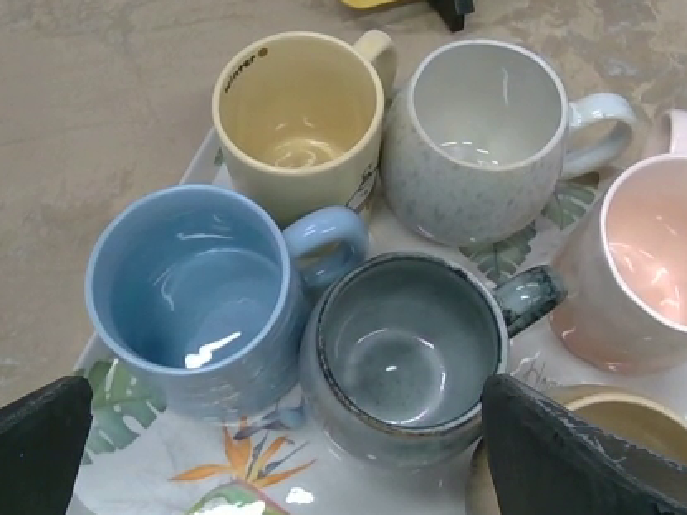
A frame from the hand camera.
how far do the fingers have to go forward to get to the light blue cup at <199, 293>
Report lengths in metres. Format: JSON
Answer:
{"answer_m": 0.153}
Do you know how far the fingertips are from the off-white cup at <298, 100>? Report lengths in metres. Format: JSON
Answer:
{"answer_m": 0.230}
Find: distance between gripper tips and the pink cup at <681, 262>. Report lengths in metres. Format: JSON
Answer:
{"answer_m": 0.272}
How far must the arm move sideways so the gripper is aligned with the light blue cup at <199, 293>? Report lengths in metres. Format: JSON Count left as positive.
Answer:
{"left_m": 0.057}
